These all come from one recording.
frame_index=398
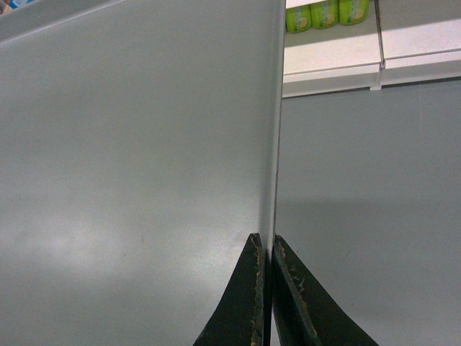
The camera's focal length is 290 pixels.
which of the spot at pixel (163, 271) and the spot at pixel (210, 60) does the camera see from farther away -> spot at pixel (210, 60)
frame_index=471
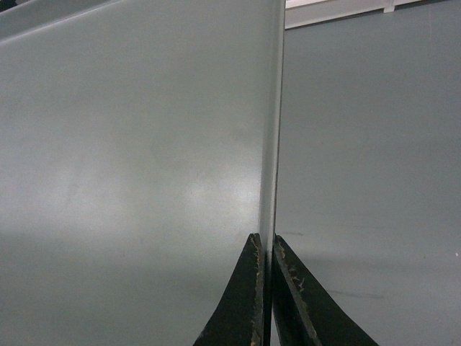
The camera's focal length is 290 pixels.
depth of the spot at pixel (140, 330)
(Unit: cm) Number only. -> 11.1
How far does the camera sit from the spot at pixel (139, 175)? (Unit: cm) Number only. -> 13.6
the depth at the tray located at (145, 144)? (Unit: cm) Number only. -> 14.1
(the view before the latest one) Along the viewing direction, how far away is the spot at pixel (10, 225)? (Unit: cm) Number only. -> 16.0
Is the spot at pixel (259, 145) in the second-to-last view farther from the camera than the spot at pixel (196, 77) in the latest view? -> No.
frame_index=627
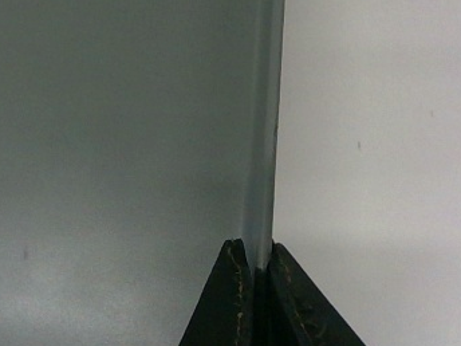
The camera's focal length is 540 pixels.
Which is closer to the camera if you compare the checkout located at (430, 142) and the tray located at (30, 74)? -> tray
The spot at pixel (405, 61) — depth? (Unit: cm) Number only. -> 27.2
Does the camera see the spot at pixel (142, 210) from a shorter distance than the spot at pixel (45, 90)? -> Yes.
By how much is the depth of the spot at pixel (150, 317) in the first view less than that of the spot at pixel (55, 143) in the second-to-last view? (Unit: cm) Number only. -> 5.6
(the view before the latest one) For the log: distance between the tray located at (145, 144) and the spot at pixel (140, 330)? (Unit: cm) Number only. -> 8.2
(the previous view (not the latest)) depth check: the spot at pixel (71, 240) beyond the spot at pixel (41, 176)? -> No.
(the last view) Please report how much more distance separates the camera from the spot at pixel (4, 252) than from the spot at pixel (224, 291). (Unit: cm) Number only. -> 4.4
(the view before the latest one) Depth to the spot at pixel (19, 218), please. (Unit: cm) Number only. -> 15.9
